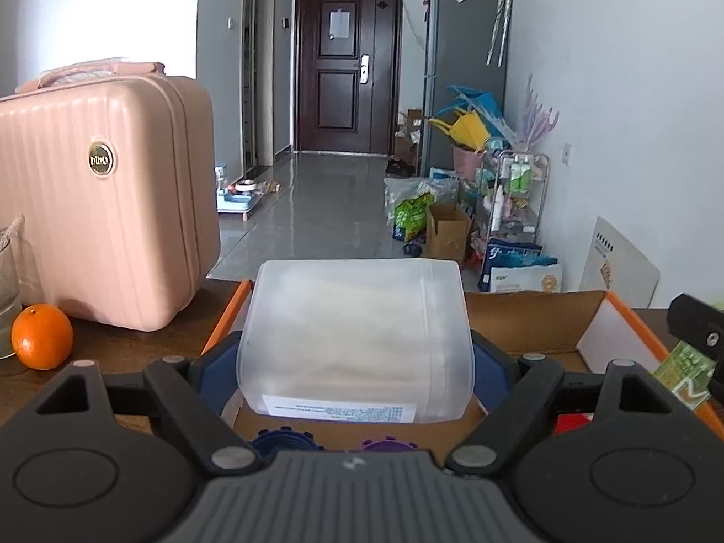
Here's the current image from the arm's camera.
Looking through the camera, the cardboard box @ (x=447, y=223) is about 204 centimetres away.
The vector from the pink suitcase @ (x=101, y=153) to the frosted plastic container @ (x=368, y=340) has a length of 26 centimetres.
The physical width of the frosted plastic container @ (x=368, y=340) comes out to 8 centimetres.
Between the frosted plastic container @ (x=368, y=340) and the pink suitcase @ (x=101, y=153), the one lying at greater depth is the pink suitcase.
